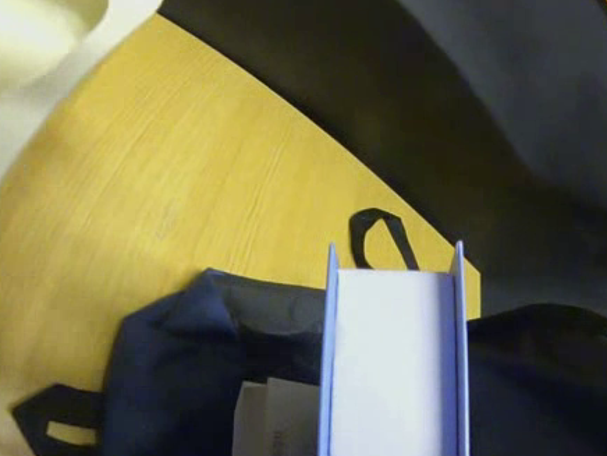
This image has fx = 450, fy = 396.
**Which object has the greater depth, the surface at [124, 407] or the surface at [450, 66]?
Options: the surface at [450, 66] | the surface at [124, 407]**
the surface at [450, 66]

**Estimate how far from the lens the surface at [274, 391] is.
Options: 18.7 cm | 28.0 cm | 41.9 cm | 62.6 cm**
28.0 cm

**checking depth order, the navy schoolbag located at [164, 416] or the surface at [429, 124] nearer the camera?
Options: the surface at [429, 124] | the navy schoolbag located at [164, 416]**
the navy schoolbag located at [164, 416]

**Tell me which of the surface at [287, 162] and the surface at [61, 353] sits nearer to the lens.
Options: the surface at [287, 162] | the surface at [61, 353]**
the surface at [61, 353]

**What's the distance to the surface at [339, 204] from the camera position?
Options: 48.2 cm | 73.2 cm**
48.2 cm

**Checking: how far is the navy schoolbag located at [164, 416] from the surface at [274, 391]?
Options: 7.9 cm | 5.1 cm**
7.9 cm

